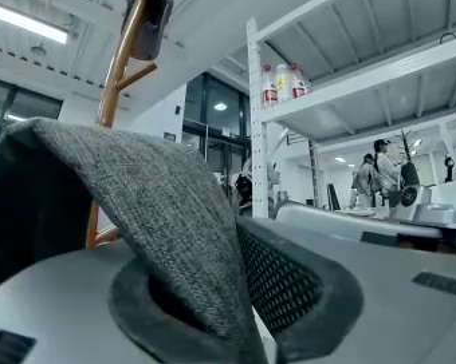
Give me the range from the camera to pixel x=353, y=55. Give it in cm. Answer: Looks like 88.1cm.
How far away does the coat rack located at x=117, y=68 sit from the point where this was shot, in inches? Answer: It's about 12.9in away.
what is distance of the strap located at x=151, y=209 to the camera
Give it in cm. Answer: 7.7cm.
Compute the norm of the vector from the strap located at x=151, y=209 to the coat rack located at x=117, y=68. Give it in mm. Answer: It comes to 388mm.
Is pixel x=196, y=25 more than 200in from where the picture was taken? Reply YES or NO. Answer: NO
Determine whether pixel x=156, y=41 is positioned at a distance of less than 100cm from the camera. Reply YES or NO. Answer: YES
